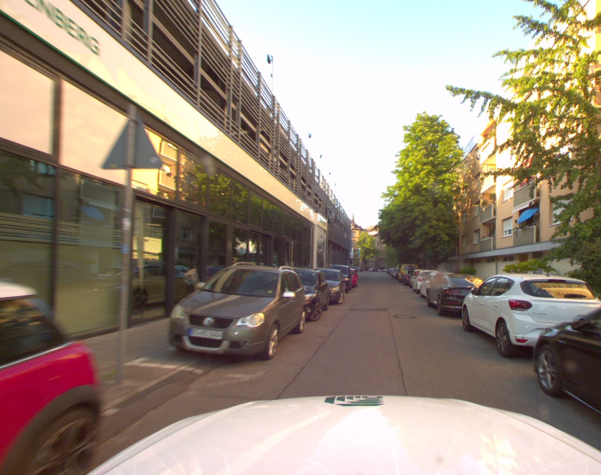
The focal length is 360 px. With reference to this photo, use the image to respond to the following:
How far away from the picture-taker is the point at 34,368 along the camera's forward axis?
228cm

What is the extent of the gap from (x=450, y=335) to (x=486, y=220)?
25661mm

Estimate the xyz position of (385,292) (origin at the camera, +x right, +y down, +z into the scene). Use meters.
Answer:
(5.47, 3.43, 21.68)

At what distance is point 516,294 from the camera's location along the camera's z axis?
229 inches

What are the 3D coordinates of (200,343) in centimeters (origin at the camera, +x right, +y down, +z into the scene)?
(-145, 158, 551)

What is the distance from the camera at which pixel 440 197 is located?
104 ft

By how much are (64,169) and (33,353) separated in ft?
16.8

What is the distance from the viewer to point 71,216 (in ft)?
85.6

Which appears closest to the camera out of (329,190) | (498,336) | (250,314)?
(250,314)

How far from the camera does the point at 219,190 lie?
4021 cm

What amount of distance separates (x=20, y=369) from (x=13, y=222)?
24.6 m

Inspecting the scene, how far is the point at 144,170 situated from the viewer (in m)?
4.84

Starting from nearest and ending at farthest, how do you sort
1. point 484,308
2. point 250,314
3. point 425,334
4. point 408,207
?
1. point 250,314
2. point 484,308
3. point 425,334
4. point 408,207

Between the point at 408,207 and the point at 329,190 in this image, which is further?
the point at 329,190

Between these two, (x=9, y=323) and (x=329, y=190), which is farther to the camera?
(x=329, y=190)

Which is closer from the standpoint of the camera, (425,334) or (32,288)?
(32,288)

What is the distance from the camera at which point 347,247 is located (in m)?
57.2

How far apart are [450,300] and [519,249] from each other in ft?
46.5

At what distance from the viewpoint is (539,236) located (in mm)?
19633

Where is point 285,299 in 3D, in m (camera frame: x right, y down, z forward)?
(-0.23, 1.19, 6.88)

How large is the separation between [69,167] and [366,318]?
308 inches

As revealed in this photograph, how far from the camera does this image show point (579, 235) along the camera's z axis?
36.4 feet

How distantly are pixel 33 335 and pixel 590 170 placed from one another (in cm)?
1665
